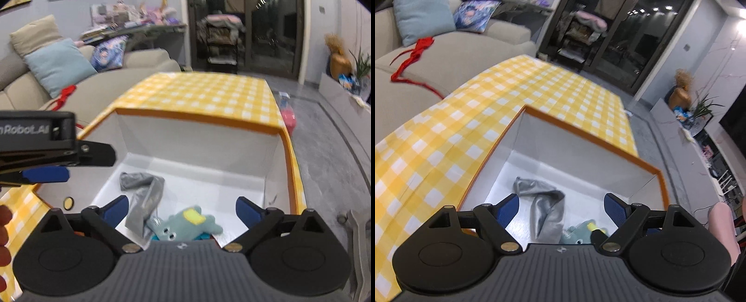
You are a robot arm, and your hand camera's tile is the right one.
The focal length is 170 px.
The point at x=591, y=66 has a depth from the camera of 227.3 centimeters.
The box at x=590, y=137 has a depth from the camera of 28.6 centimeters.
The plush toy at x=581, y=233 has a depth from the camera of 24.3 centimeters.
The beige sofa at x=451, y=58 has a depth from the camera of 49.8 centimeters.
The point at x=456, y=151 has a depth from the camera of 28.1 centimeters.
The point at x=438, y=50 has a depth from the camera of 49.4 centimeters.
